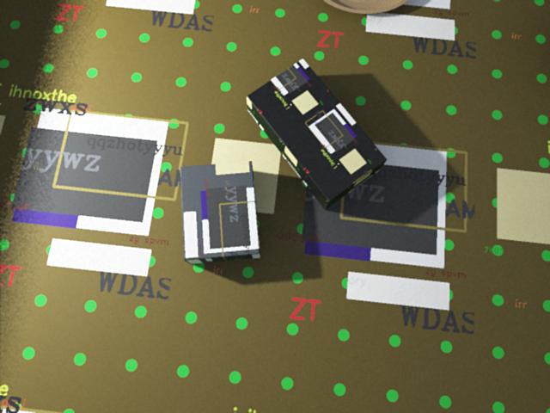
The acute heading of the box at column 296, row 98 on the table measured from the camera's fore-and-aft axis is 38°.
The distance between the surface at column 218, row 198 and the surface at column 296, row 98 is 134 mm.
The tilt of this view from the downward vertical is 13°.
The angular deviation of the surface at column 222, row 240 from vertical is 90°.
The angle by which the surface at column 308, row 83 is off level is 0°.
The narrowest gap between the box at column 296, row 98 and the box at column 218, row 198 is 37 mm.
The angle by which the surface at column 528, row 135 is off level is 0°.
